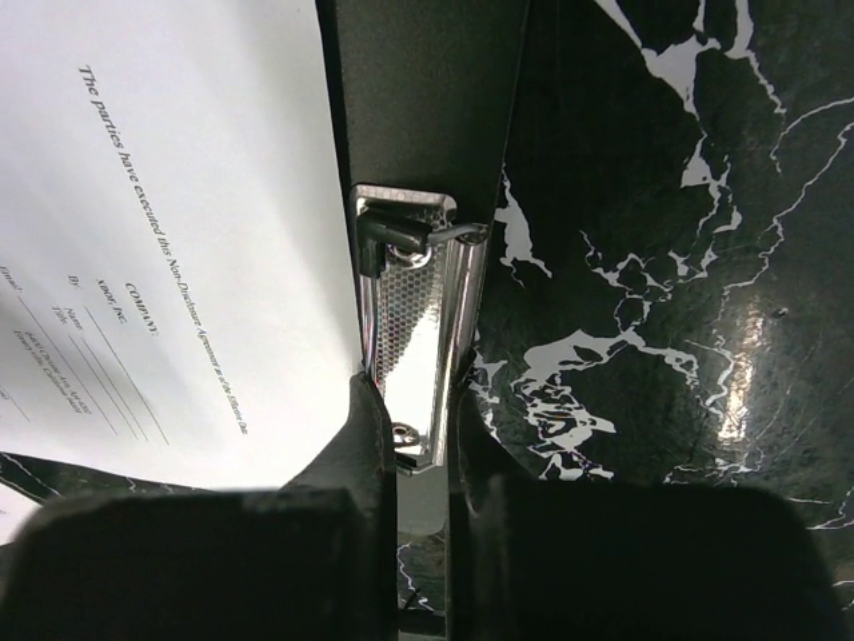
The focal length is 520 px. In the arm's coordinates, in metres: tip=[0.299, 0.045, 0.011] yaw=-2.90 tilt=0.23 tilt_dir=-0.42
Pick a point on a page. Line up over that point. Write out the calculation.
Page: pixel (175, 229)
Spot straight below the gripper: (426, 394)
Gap right in the image ≈ -0.060 m
Gap up in the image ≈ 0.049 m
Image right, in the arm's axes = (cos(yaw), sin(yaw)) = (cos(-2.90), sin(-2.90)) = (-0.971, -0.239)
Image up, in the arm's axes = (-sin(yaw), cos(yaw)) = (0.239, -0.971)
Move = gap right × image right + gap up × image up = -0.060 × (-0.971, -0.239) + 0.049 × (0.239, -0.971) = (0.070, -0.033) m
New position = tip + move = (0.299, 0.045) + (0.070, -0.033) = (0.369, 0.012) m
Length of the move = √(0.070² + (-0.033)²) = 0.077 m
Lined up before the move (within 0.02 m)? 0.077 ≥ 0.02, so no
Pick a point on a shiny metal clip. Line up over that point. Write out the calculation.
Shiny metal clip: pixel (414, 307)
Spot straight below the gripper: (426, 394)
Gap right in the image ≈ -0.003 m
Gap up in the image ≈ 0.032 m
Image right, in the arm's axes = (cos(yaw), sin(yaw)) = (cos(-2.90), sin(-2.90)) = (-0.971, -0.239)
Image up, in the arm's axes = (-sin(yaw), cos(yaw)) = (0.239, -0.971)
Move = gap right × image right + gap up × image up = -0.003 × (-0.971, -0.239) + 0.032 × (0.239, -0.971) = (0.011, -0.030) m
New position = tip + move = (0.299, 0.045) + (0.011, -0.030) = (0.310, 0.015) m
Length of the move = √(0.011² + (-0.030)²) = 0.032 m
Lined up before the move (within 0.02 m)? 0.032 ≥ 0.02, so no
